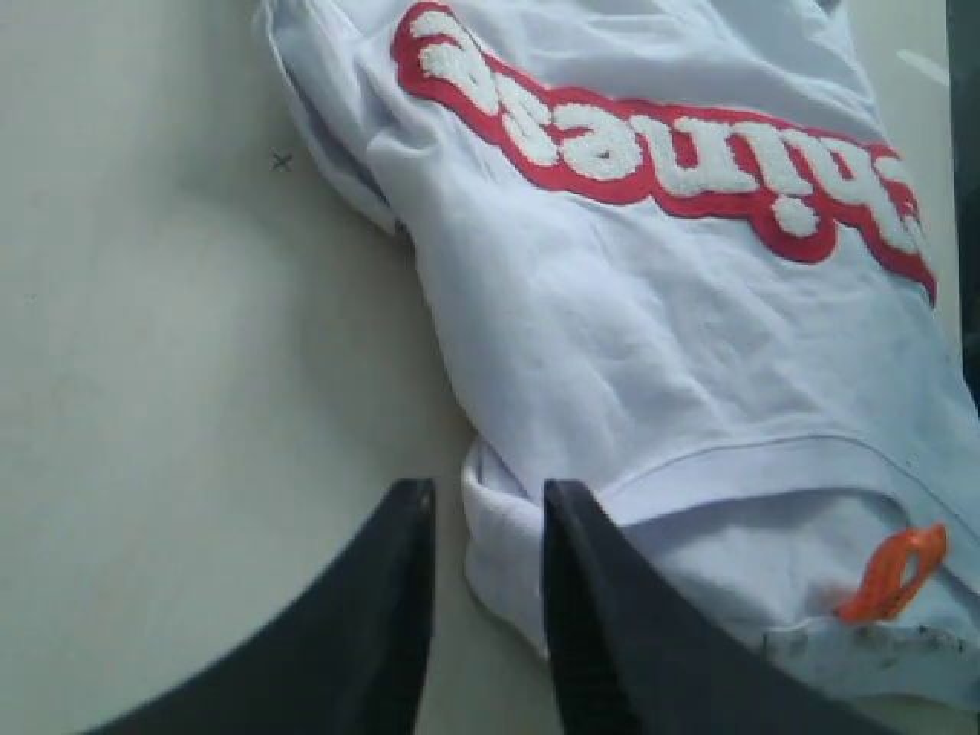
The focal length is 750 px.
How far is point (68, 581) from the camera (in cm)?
19.0
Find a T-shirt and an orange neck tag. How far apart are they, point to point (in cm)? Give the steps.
T-shirt: at (654, 202), depth ≈ 29.9 cm
Orange neck tag: at (882, 596), depth ≈ 22.0 cm
Difference in the image plane ≈ 13.6 cm
Depth difference = 29.9 − 22.0 = 7.9 cm
Total distance = √(difference in the image plane² + depth difference²) = √(13.6² + 7.9²) = 15.7 cm
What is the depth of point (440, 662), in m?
0.213
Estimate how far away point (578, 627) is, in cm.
10.3
